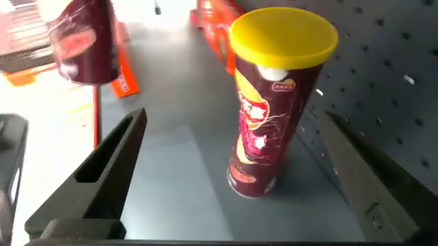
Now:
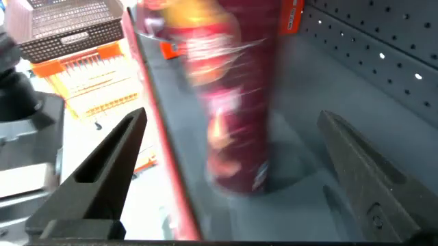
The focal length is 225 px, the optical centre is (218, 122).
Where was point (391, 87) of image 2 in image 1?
[316, 150]
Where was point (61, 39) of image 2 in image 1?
[35, 52]
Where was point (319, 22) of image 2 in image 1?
hidden
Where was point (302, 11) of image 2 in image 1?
hidden
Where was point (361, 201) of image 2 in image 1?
on the gripper
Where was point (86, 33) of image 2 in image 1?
hidden
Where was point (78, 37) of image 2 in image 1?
[50, 50]
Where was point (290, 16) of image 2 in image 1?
hidden
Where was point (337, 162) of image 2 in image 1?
on the gripper
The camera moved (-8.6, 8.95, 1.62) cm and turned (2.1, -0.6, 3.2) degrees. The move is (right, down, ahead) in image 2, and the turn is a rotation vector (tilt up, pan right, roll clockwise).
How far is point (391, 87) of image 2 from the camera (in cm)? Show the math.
Match in image 1: (316, 150)
Lens distortion: small
Without the rotation = (316, 150) rotated by (-2.1, 0.6, -3.2) degrees = (321, 153)
Disparity in x = 321 - 391 = -70 px
Pixels from centre = 321 - 218 = 103 px
Depth = (focal length * move right - pixels from centre * move ahead) / disparity = (225 * (-8.6) - 103 * 1.62) / (-70) = (-1935 - 166.86) / (-70) = -2101.86 / (-70) = 30.0 cm
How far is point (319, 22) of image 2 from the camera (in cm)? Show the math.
Match in image 1: hidden, so can't triangulate
Estimated depth ~ 37.0 cm
